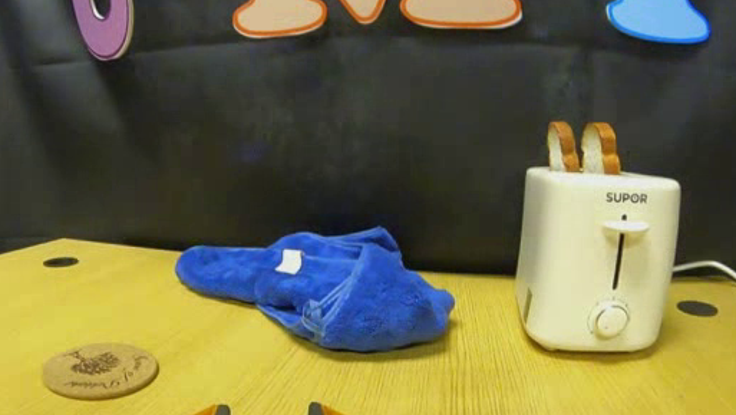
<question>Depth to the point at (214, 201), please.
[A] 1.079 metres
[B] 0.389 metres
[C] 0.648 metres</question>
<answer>C</answer>
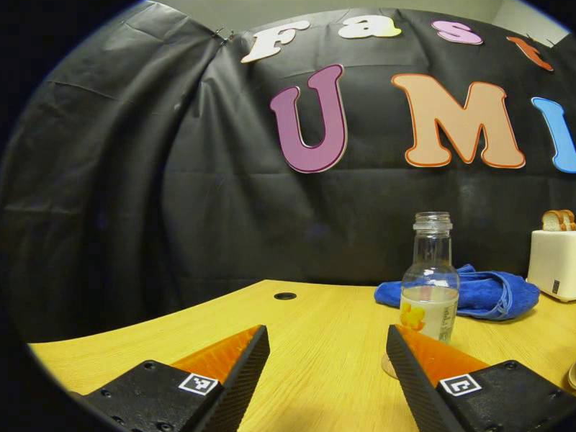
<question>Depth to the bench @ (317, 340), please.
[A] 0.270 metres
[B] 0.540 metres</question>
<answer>A</answer>
